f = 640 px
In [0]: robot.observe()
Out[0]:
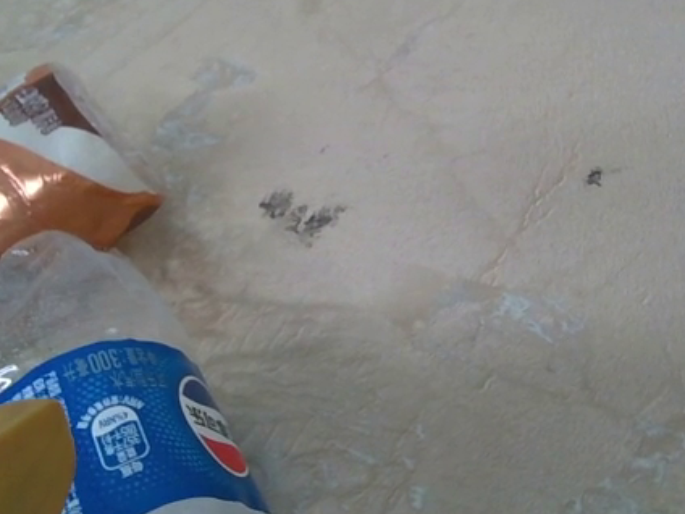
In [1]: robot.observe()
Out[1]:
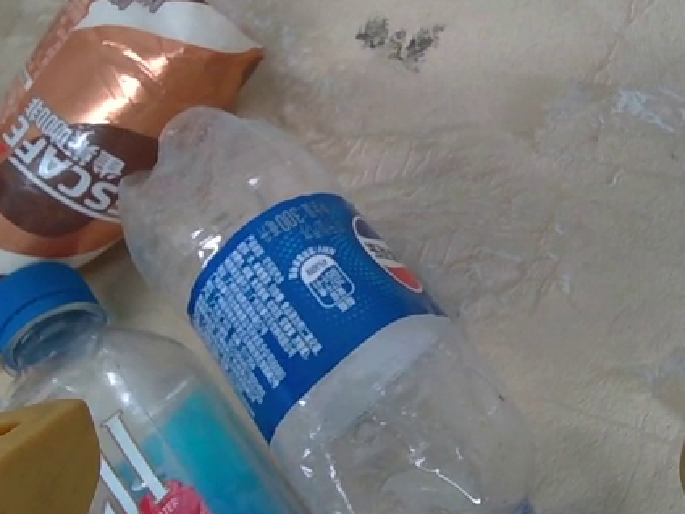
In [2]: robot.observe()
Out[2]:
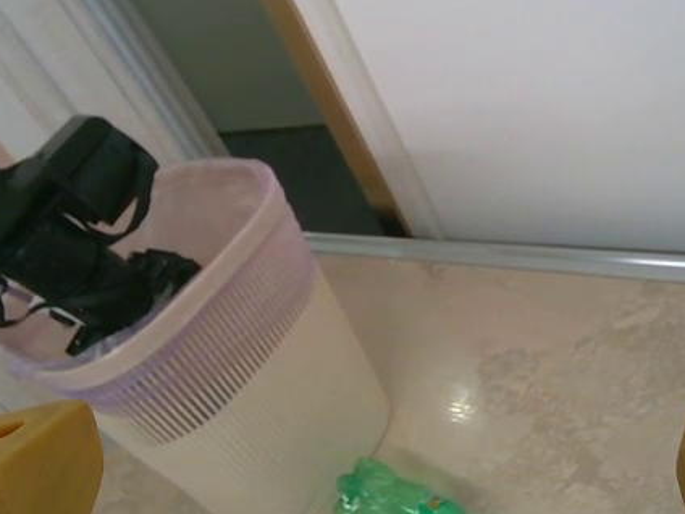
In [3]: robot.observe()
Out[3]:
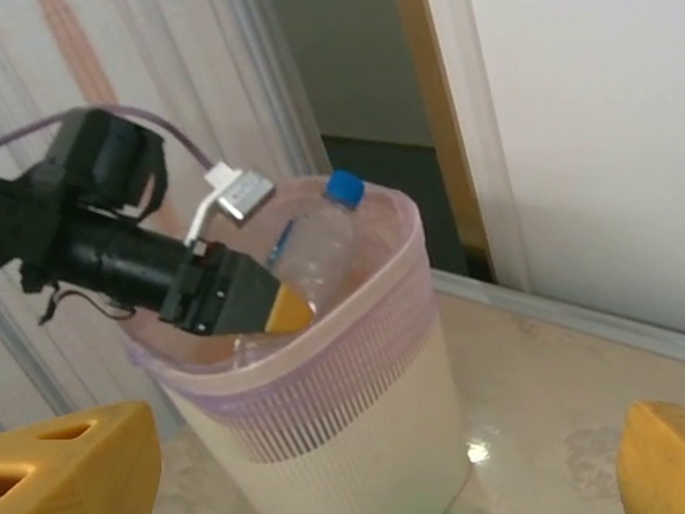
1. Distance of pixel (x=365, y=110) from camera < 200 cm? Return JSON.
{"answer": false}
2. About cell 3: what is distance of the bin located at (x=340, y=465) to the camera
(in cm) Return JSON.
{"answer_cm": 51.8}
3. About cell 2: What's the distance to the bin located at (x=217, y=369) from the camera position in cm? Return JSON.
{"answer_cm": 50.4}
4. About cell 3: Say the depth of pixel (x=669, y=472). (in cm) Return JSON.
{"answer_cm": 7.9}
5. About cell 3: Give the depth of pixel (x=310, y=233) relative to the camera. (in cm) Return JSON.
{"answer_cm": 49.1}
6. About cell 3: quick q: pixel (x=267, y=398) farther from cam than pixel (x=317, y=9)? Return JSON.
{"answer": false}
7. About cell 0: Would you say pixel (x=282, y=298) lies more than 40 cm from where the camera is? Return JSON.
{"answer": false}
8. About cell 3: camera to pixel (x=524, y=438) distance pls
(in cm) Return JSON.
{"answer_cm": 68.2}
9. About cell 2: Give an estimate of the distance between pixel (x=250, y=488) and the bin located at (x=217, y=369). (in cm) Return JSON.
{"answer_cm": 13.3}
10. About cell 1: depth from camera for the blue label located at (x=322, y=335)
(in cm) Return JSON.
{"answer_cm": 14.3}
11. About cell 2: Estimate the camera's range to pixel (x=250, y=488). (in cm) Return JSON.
{"answer_cm": 57.1}
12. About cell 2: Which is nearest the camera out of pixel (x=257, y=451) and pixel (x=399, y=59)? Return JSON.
{"answer": "pixel (x=257, y=451)"}
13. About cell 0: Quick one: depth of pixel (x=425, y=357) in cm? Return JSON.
{"answer_cm": 18.1}
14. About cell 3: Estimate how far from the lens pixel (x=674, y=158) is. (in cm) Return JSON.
{"answer_cm": 66.2}
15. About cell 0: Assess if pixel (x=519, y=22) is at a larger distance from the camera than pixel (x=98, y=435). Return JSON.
{"answer": true}
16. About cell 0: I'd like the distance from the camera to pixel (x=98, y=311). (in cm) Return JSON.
{"answer_cm": 15.2}
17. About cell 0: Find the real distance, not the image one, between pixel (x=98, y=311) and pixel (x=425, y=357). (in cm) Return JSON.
{"answer_cm": 8.6}
